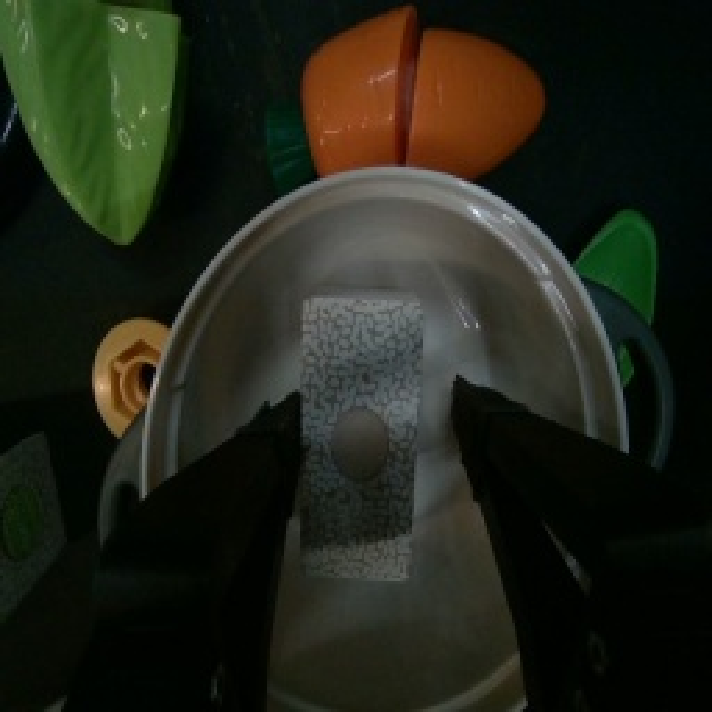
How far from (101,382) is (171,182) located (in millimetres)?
56

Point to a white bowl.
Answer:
(529, 335)

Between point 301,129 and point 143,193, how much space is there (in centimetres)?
4.7

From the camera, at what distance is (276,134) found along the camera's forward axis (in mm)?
115

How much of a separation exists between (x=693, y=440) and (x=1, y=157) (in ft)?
0.82

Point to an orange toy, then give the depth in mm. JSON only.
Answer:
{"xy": [424, 93], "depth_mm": 105}

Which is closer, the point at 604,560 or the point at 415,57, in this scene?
the point at 604,560

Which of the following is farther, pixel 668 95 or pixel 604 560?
pixel 668 95

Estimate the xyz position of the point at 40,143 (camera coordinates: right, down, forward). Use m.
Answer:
(-0.084, -0.042, 0.114)

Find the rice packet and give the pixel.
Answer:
(360, 435)

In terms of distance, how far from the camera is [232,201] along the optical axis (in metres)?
0.15

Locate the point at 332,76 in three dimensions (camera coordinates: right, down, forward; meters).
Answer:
(-0.006, -0.050, 0.105)

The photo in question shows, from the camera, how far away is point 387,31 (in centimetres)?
10.2

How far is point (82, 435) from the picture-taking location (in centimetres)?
15.8

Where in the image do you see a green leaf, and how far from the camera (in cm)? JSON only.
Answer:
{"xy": [104, 118], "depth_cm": 11.1}

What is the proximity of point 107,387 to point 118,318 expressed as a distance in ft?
0.06

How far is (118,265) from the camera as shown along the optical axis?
149 mm

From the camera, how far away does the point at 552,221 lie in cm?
15.2

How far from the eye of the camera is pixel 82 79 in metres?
0.10

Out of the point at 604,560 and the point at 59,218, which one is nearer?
the point at 604,560

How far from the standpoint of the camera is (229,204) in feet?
0.48
